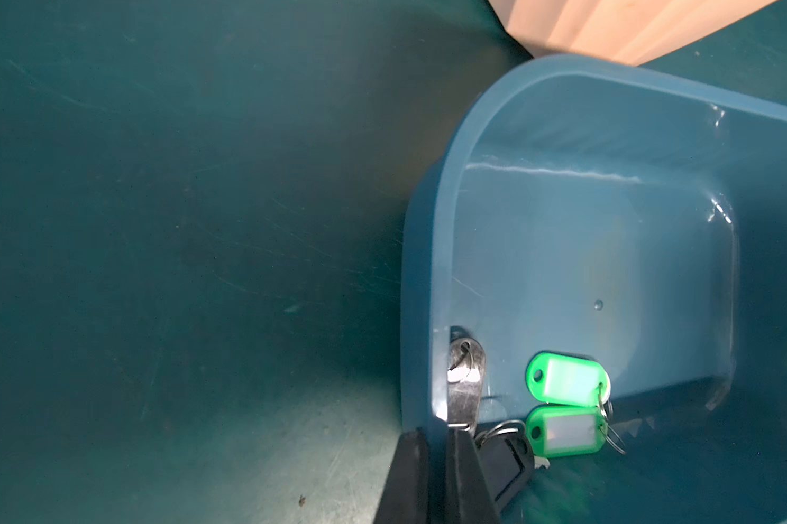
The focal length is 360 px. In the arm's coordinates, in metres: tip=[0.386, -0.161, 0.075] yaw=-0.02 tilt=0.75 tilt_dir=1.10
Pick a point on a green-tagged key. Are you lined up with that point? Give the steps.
Green-tagged key: at (563, 435)
Going straight down, the gripper lands at: (384, 382)
Gap right in the image: about 0.090 m
Gap up in the image: about -0.030 m
Image right, in the arm's axes = (cos(yaw), sin(yaw)) = (cos(-0.02), sin(-0.02)) = (1.000, -0.020)
Image up, in the arm's axes = (-sin(yaw), cos(yaw)) = (0.020, 1.000)
Move = gap right * image right + gap up * image up = 0.090 * (1.000, -0.020) + (-0.030) * (0.020, 1.000) = (0.089, -0.032) m
Goal = tip + move = (0.386, -0.161) + (0.089, -0.032) = (0.475, -0.193) m
Distance to move = sqrt(0.089^2 + (-0.032)^2) = 0.095 m
Lined up (within 0.02 m)? 0.095 >= 0.02, so no
